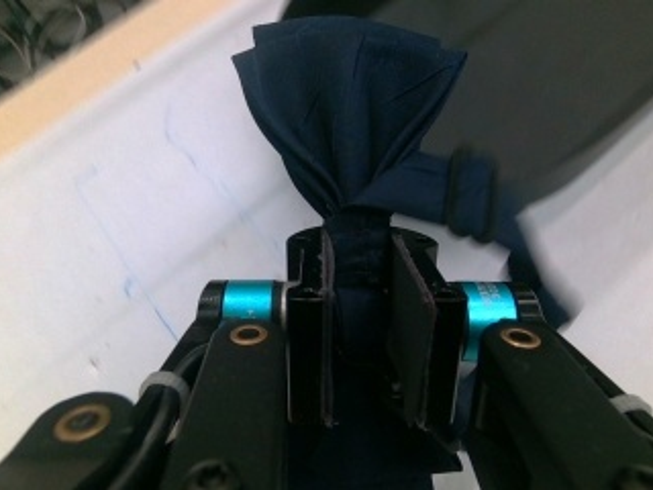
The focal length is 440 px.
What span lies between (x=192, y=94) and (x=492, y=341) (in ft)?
0.68

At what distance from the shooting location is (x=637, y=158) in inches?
7.13

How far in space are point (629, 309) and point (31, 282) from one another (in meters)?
0.24

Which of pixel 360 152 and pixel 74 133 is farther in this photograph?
pixel 74 133

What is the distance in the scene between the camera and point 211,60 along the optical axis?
9.30 inches

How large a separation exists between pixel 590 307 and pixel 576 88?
0.331ft

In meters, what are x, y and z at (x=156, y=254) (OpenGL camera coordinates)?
(-0.075, -0.004, -0.191)

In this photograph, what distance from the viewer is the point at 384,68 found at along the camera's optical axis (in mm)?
82

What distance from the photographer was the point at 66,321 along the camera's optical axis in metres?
0.18

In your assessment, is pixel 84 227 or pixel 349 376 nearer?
pixel 349 376

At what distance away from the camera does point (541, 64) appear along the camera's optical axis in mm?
206

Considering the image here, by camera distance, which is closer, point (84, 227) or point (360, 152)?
point (360, 152)

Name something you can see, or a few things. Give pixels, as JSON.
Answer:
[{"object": "dark navy bow tie", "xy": [345, 113]}]

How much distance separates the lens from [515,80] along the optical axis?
0.20 metres

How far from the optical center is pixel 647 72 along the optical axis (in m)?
0.20

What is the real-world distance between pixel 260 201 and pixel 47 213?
0.345ft

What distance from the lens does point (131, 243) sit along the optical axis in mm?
194

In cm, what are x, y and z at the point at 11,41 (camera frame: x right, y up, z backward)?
(-89.1, 57.4, -120.6)
